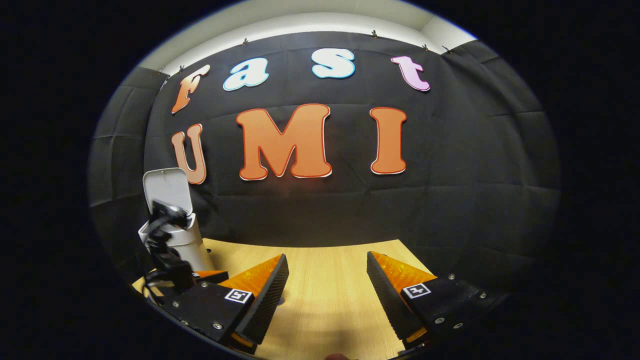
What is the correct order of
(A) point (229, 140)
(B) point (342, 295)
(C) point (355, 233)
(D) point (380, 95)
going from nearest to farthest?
1. (B) point (342, 295)
2. (D) point (380, 95)
3. (A) point (229, 140)
4. (C) point (355, 233)

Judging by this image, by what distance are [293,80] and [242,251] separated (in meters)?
0.872

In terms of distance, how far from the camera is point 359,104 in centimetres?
51.0

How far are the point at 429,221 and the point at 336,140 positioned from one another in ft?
1.979

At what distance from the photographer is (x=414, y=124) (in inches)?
20.55

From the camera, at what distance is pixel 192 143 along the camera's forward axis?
0.534m

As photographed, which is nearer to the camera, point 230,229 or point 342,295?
point 342,295

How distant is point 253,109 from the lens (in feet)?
1.697

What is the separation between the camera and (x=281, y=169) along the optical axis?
22.43 inches

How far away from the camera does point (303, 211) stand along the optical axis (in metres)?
0.624

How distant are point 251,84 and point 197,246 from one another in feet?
2.313

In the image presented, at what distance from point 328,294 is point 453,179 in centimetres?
74.8

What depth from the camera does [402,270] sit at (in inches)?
3.78

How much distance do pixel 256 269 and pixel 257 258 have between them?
0.601 meters

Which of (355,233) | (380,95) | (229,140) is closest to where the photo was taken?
(380,95)

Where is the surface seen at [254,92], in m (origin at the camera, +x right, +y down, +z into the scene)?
(-0.267, -0.419, 0.503)

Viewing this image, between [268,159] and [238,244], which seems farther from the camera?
[238,244]

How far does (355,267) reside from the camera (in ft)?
1.692

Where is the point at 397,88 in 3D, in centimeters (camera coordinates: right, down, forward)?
(31.3, -44.0, 48.5)

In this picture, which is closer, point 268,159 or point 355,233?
point 268,159

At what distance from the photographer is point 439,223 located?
2.039 feet

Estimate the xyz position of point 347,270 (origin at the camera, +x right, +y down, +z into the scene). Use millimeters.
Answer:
(97, 359, 503)

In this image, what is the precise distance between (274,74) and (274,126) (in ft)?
0.901
